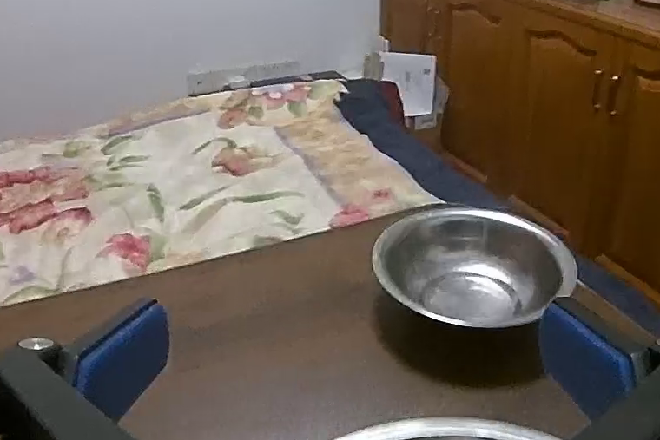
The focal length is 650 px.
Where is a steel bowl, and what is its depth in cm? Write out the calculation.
Location: (482, 269)
Edges: (373, 256), (575, 280)
Span in the image = sqrt((575 - 373)**2 + (280 - 256)**2) = 203 px
True span ~ 13.3 cm
Distance = focal length * true span / span in the image = 650 * 13.3 / 203 = 42.6 cm
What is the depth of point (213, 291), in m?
0.437
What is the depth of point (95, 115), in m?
2.103
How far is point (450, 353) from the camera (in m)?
0.385
